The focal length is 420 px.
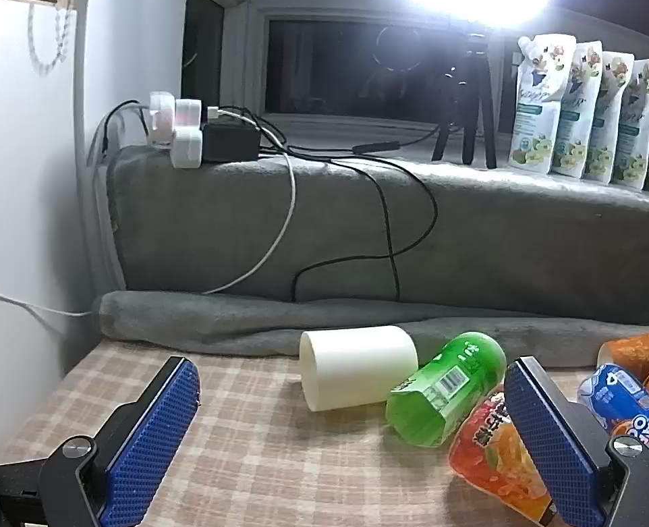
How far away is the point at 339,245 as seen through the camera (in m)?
0.444

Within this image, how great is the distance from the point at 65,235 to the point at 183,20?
0.458 metres

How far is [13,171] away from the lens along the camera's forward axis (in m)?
0.332

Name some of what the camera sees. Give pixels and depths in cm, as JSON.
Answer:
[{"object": "white cup", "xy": [356, 364], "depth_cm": 34.3}, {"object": "fruit cup", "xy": [494, 462], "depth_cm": 23.8}]

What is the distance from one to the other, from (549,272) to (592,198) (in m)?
0.102

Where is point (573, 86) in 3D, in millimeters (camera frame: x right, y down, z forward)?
(390, -277, 525)

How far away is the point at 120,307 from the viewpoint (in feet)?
1.407

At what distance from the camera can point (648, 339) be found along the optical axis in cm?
35.0

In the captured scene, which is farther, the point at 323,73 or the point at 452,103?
the point at 323,73

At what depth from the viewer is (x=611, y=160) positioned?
532 millimetres

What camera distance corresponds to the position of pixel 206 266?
0.469 m

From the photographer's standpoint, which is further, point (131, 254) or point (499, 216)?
point (131, 254)

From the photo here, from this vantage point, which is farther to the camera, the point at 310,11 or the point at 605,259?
the point at 310,11

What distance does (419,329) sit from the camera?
42.6 cm

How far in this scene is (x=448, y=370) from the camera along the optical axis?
0.333 metres

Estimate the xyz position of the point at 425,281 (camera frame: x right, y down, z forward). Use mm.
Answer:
(111, 20, 449)

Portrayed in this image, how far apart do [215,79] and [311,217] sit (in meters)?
0.799

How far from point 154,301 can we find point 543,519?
1.384 ft
